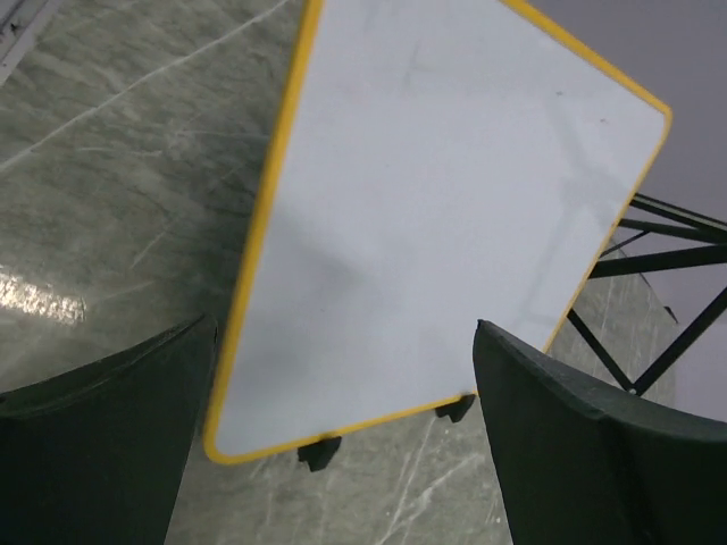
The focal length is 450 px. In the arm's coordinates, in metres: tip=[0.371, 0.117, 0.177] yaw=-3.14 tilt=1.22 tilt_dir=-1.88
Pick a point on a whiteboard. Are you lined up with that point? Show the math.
Whiteboard: pixel (460, 158)
Spot straight below the gripper: (234, 341)
Offset right in the picture ~ 0.092 m
Offset up in the picture ~ 0.102 m
Picture right, in the arm's axes = (cos(yaw), sin(yaw)) = (cos(-3.14), sin(-3.14)) = (-1.000, -0.002)
Picture up, in the arm's axes = (-sin(yaw), cos(yaw)) = (0.002, -1.000)
Move = offset right * picture right + offset up * picture up = 0.092 * (-1.000, -0.002) + 0.102 * (0.002, -1.000) = (-0.092, -0.102) m
New position = tip + move = (0.371, 0.117) + (-0.092, -0.102) = (0.279, 0.015) m
Distance to move = sqrt((-0.092)**2 + (-0.102)**2) = 0.137 m
Lined up (within 0.02 m)? 0.137 >= 0.02, so no
